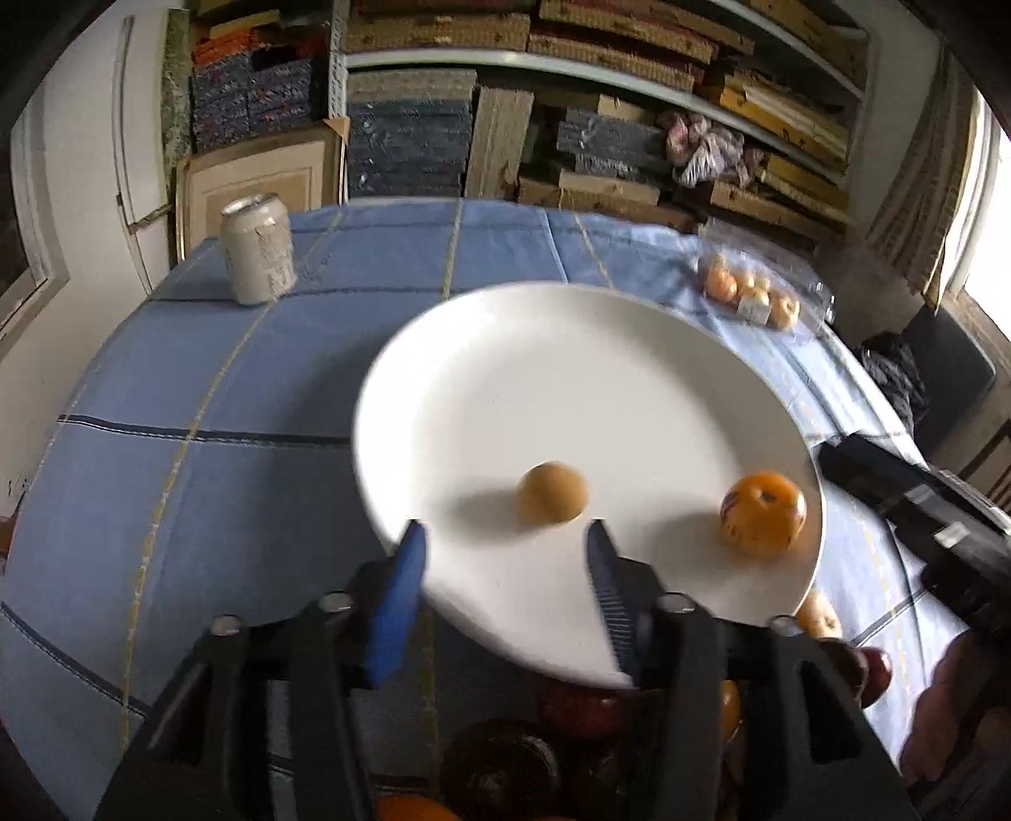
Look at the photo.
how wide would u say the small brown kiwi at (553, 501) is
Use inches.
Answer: 1.2
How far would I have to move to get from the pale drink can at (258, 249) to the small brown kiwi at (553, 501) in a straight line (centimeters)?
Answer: 29.4
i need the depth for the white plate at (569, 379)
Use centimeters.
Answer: 24.3
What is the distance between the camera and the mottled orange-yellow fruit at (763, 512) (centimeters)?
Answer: 14.8
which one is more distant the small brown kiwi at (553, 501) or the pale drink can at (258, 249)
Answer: pale drink can
